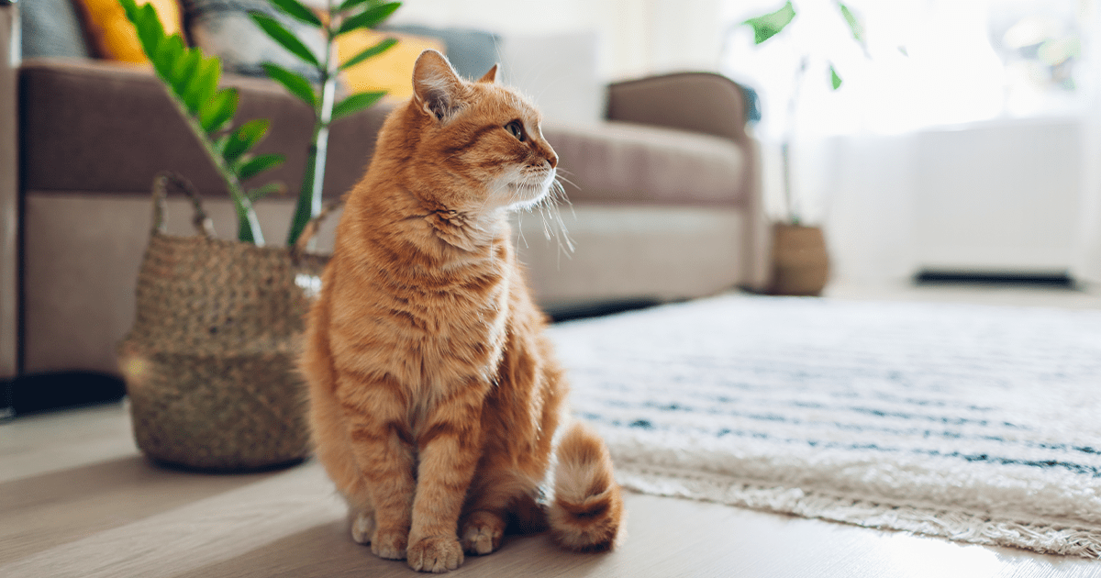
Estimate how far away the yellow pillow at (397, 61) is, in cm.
230.1
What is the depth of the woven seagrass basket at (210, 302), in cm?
92.5
